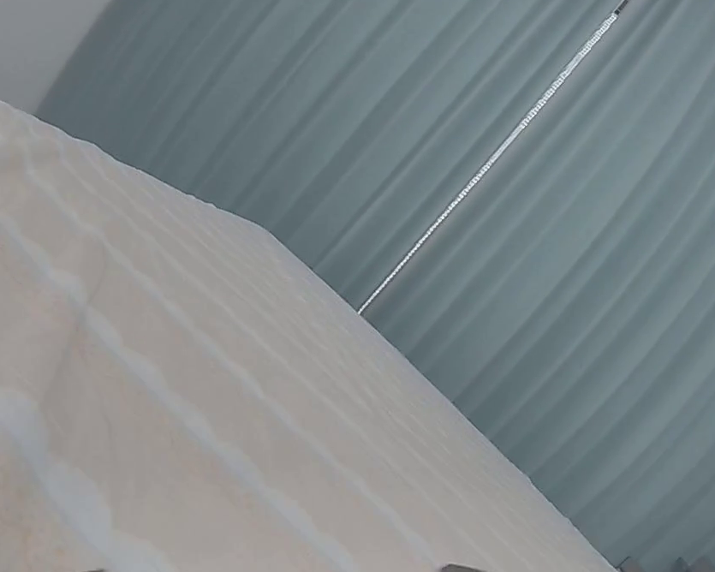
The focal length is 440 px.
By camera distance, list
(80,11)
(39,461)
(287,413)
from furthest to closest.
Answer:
(80,11), (287,413), (39,461)

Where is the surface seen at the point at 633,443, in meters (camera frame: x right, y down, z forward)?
(0.919, 0.474, 1.303)

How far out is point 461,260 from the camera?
1.385m

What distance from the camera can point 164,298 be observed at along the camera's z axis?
0.246m

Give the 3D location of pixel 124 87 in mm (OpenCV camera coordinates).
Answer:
(-870, -811, 1534)

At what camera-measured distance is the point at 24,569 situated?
0.205ft

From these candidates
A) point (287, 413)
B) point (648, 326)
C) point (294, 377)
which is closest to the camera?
point (287, 413)

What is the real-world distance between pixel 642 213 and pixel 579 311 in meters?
0.378

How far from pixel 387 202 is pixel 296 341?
1071mm

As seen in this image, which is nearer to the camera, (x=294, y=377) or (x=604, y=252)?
(x=294, y=377)

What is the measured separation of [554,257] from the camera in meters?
1.357

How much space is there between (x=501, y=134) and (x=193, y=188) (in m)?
1.033

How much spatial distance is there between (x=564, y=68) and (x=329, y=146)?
0.813 metres

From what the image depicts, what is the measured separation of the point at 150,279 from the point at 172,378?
3.97 inches

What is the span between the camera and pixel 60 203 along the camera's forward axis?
247 millimetres

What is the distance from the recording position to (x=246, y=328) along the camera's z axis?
31.8 centimetres

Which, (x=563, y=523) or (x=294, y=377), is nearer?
(x=294, y=377)

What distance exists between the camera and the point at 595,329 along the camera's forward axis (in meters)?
1.335

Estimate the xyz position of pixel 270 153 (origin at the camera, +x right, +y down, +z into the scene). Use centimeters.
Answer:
(-28.0, -44.9, 146.0)

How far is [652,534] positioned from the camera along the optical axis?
4.215ft

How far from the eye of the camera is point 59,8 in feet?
4.531

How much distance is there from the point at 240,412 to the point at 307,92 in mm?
1444

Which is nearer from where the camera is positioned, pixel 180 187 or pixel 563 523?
pixel 563 523
